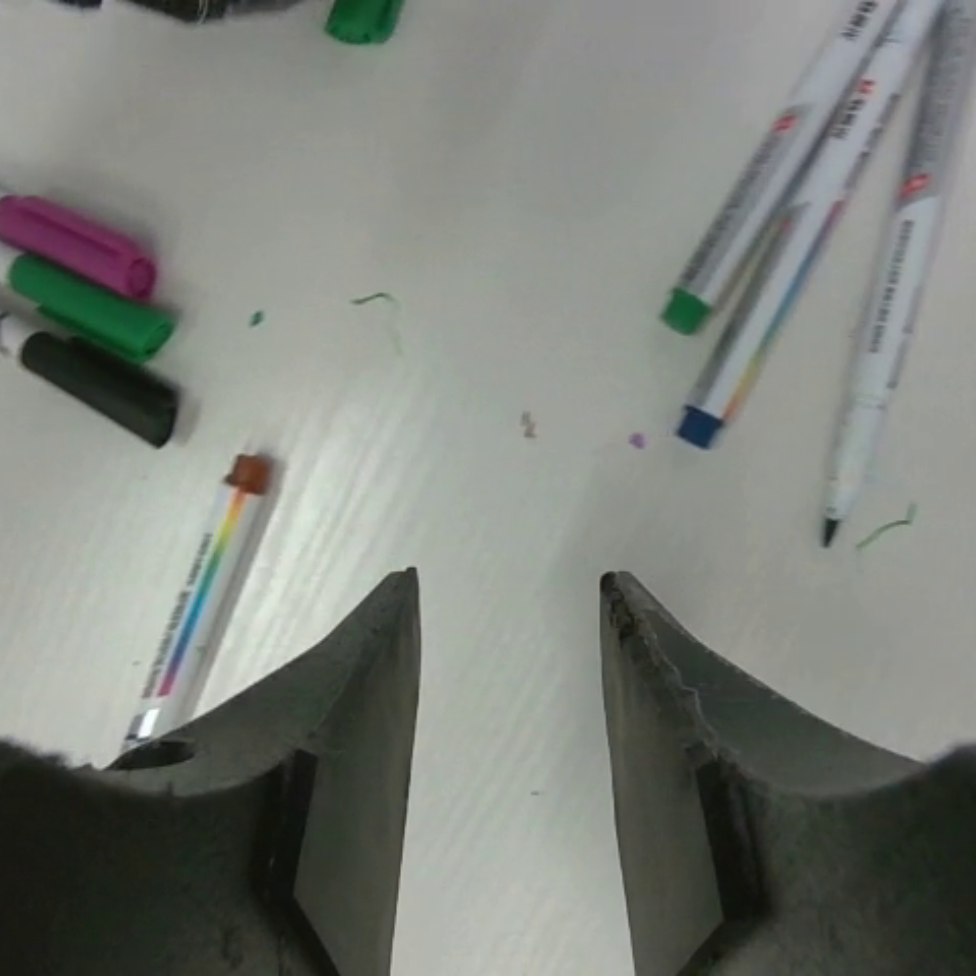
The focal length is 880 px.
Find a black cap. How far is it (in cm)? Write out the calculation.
Location: (88, 375)
Edges: (33, 337), (174, 423)
Size in pixels = √((174 − 33)² + (423 − 337)²) = 165 px
Physical size ≈ 4.1 cm
Distance from the camera = focal length × physical size / size in pixels = 880 × 4.1 / 165 = 21.9 cm
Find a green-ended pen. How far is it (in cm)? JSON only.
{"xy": [131, 326], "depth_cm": 21.2}
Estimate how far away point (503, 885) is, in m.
0.217
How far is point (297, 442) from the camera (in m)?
0.219
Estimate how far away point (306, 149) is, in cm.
21.7
